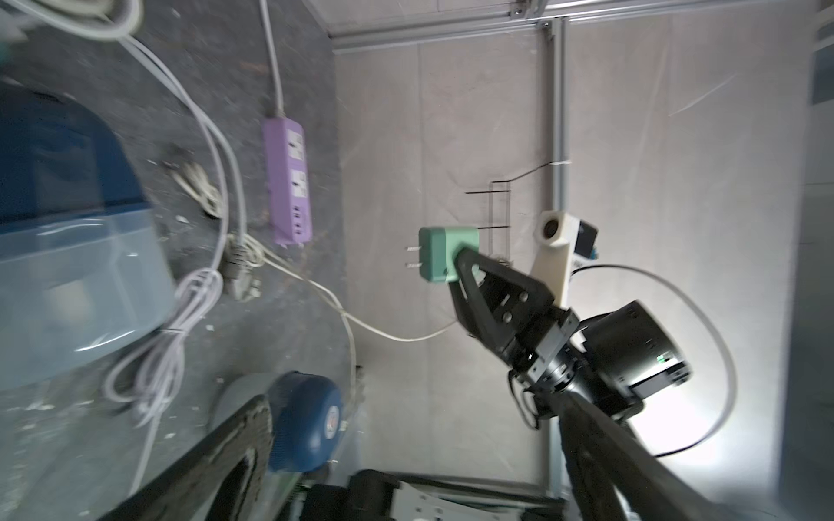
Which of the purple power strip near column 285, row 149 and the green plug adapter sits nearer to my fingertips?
The green plug adapter

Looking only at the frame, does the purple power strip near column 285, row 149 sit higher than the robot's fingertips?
Yes

